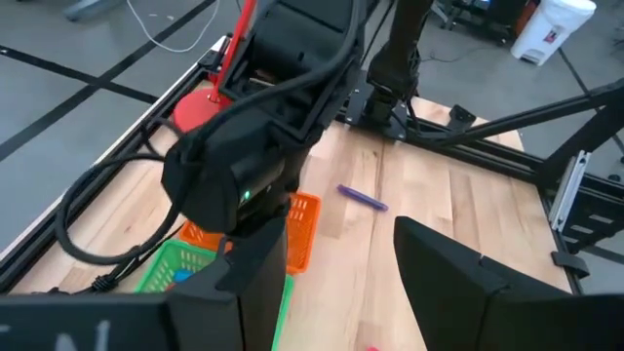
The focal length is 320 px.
I want to know how far point (270, 237) is from the camera. A rough figure will do. 86 millimetres
Given point (59, 33) and point (142, 197), return the one closer to the camera. Point (142, 197)
Guess how far point (24, 287) is from the lens. A rough figure will do. 343 millimetres
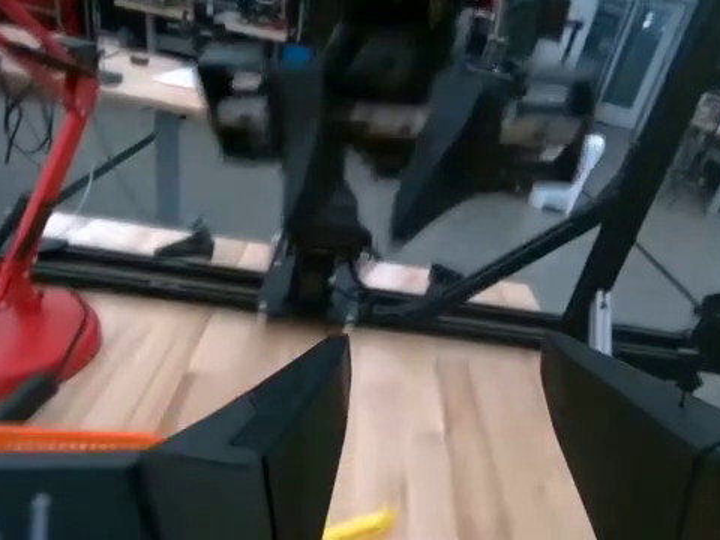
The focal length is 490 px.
I want to know how far point (590, 281) is from the camera. A rough figure will do. 600 millimetres
Given point (117, 258) and point (435, 200), return the one closer to the camera. Point (435, 200)
Guess how far point (653, 296) is from the lens. A rough figure will do. 2738 millimetres
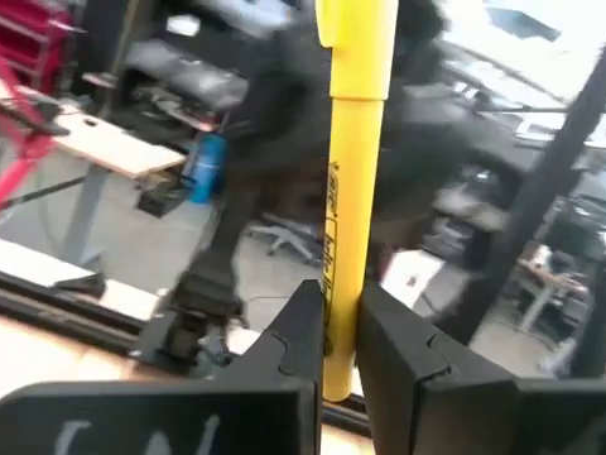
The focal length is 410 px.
I want to know how far point (594, 19) is from the camera. A rough figure will do. 3405 millimetres
Given point (102, 238) and point (405, 317), return the one closer to the camera. Point (405, 317)
Guess how far point (105, 47) is from the lens. A rough figure will do. 4129 millimetres
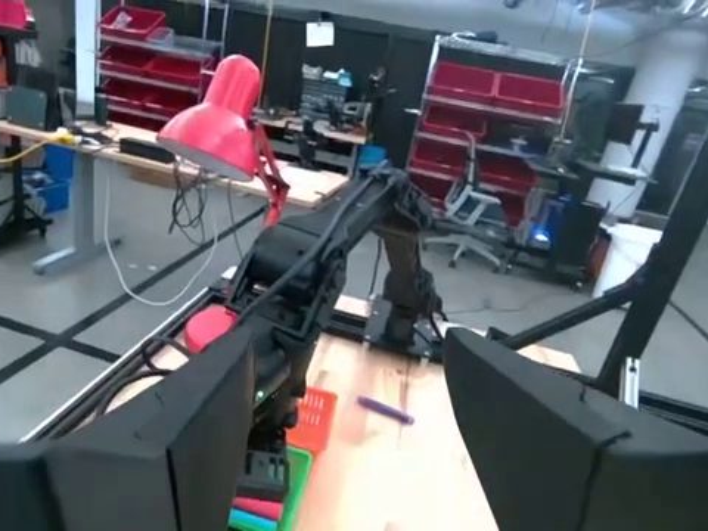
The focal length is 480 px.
I want to know how far point (699, 58) is from the camera. A rough figure will do. 3850 millimetres
Given point (129, 189) and point (74, 49), return the one closer to the camera. Point (74, 49)
Guess how far point (556, 67) is from the lens. A rough figure will do. 4021 millimetres
